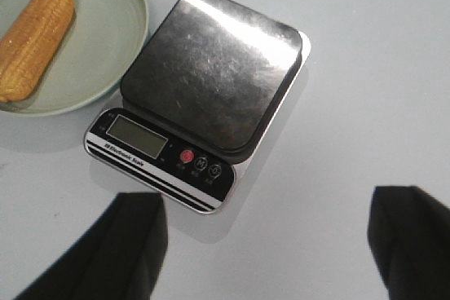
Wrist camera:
the scale, width
(a) 24.3cm (b) 14.0cm

b

Do you think the scale or the plate is closer to the camera?
(a) the scale (b) the plate

a

Camera distance of the corn?
(a) 63.8cm (b) 106.4cm (c) 38.3cm

c

